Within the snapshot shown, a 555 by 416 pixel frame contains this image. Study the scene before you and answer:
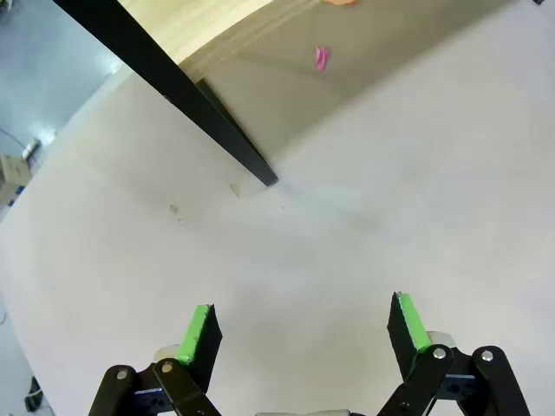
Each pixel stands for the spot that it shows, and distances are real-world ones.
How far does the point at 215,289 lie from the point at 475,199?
23.1 cm

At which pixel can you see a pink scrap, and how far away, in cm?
[321,58], 26.6 cm

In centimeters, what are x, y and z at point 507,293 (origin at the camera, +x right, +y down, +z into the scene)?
(19.3, 6.8, 20.7)

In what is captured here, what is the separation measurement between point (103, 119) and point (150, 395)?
316mm

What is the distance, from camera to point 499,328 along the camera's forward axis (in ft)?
0.671

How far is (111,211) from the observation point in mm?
287

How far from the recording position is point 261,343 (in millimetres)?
242

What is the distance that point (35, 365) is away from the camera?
289 mm

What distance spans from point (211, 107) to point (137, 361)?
25.5cm

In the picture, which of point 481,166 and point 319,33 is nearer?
point 481,166

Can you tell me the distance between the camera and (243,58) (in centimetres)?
28.2

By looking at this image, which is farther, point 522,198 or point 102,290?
point 102,290

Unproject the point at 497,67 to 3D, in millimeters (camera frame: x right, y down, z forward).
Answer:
(216, -144, 231)

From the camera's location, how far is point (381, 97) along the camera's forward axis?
0.821 ft

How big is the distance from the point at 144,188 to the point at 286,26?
0.702 ft

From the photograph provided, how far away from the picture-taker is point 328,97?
0.852ft

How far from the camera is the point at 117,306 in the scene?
0.272m
